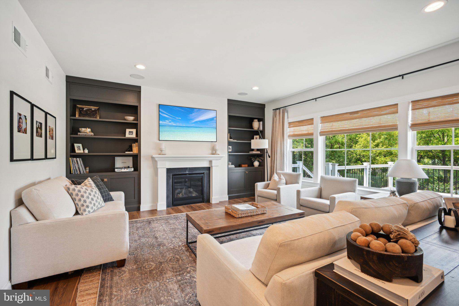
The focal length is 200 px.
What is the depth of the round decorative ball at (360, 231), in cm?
90.6
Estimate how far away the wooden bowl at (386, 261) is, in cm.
85.8
